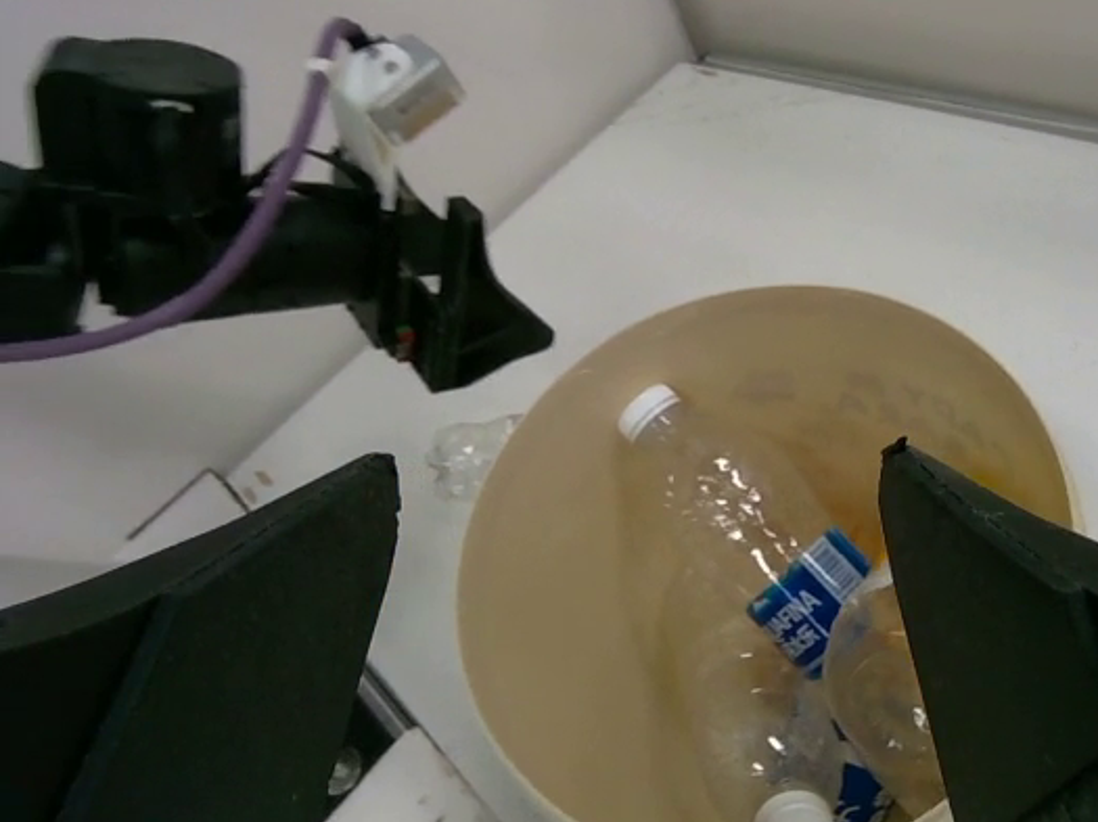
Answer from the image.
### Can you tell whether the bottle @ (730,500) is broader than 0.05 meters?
yes

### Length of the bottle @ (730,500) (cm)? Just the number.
13.1

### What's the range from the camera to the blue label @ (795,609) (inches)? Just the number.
13.6

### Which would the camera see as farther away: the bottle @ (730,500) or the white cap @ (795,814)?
bottle

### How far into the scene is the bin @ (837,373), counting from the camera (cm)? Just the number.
40.2

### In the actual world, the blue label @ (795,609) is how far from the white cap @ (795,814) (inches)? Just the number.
3.0

